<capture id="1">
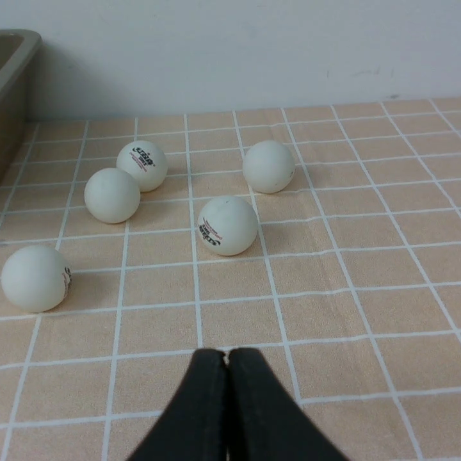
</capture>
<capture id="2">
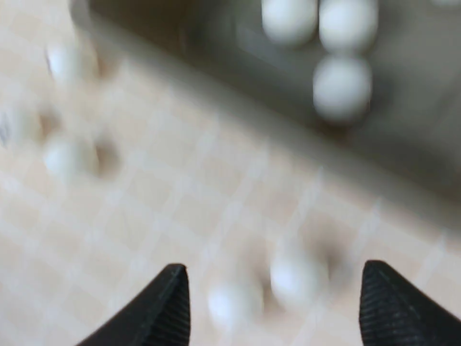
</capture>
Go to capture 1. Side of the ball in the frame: left.
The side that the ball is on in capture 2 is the right.
